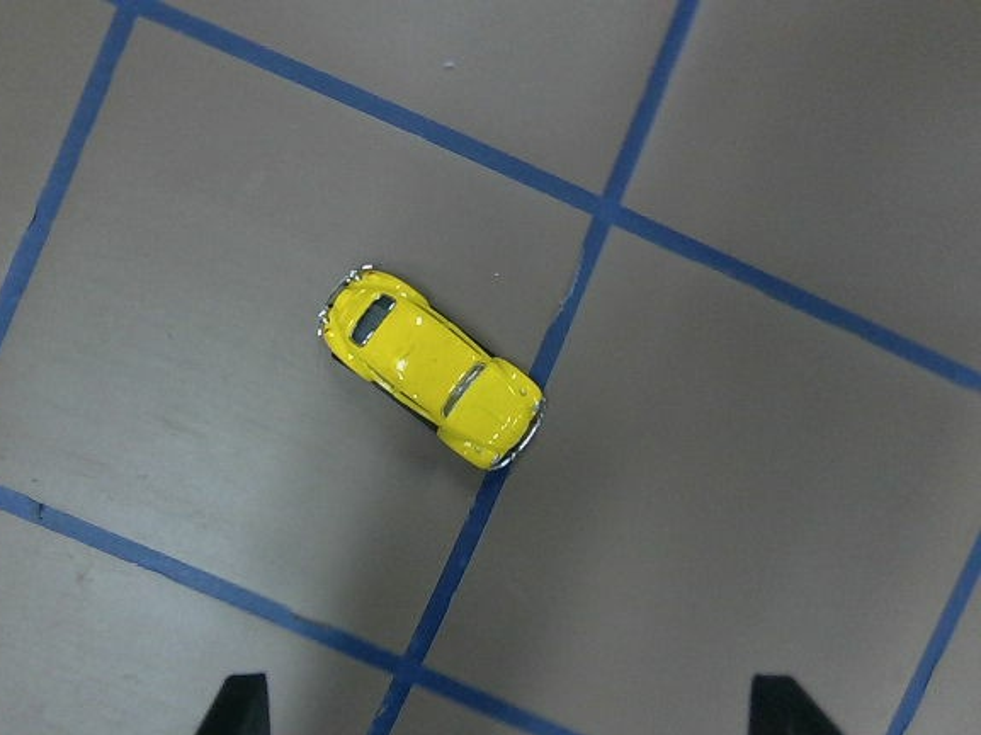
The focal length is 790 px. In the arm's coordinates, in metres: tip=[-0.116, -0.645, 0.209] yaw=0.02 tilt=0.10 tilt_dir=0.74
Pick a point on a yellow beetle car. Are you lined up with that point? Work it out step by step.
Yellow beetle car: pixel (381, 330)
Going straight down, the gripper lands at: (435, 515)
Offset right in the picture ≈ -0.023 m
Offset up in the picture ≈ 0.085 m
Picture right, in the arm's axes = (cos(yaw), sin(yaw)) = (cos(0.02), sin(0.02)) = (1.000, 0.020)
Picture up, in the arm's axes = (-sin(yaw), cos(yaw)) = (-0.020, 1.000)
Move = offset right × picture right + offset up × picture up = -0.023 × (1.000, 0.020) + 0.085 × (-0.020, 1.000) = (-0.025, 0.085) m
Target = tip + move = (-0.116, -0.645) + (-0.025, 0.085) = (-0.141, -0.560) m
Distance to move = √((-0.025)² + 0.085²) = 0.089 m
Lined up (within 0.02 m)? 0.089 ≥ 0.02, so no
